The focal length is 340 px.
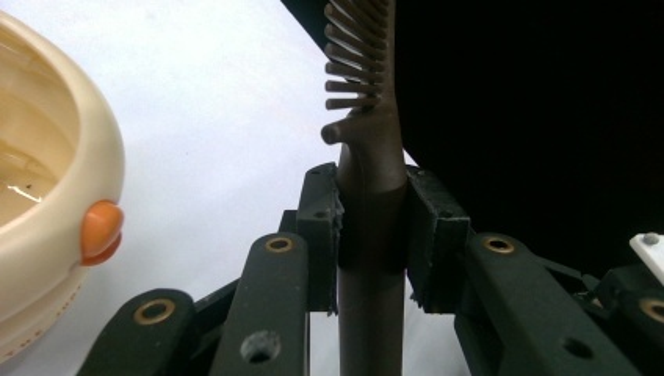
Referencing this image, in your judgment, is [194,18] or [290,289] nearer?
[290,289]

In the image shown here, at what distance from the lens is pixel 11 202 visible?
0.161 meters

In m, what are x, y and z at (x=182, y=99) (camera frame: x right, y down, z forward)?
(-0.111, -0.066, 0.251)

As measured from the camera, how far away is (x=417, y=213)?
0.086 meters

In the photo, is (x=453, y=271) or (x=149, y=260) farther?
(x=149, y=260)

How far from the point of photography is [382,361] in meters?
0.088

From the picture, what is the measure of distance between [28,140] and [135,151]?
70mm

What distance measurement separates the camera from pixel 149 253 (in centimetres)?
18.6

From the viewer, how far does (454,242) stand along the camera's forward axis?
7.7cm

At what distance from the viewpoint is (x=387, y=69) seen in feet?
0.277

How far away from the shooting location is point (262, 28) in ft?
1.187

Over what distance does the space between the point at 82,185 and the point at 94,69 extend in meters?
0.172

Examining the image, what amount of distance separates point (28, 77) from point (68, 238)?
0.217ft

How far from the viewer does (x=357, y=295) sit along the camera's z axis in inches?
3.57

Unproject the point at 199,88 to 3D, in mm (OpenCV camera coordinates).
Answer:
(-105, -79, 267)

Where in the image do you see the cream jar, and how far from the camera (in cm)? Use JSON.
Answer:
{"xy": [47, 171], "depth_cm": 15.0}

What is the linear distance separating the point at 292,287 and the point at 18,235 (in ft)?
0.219
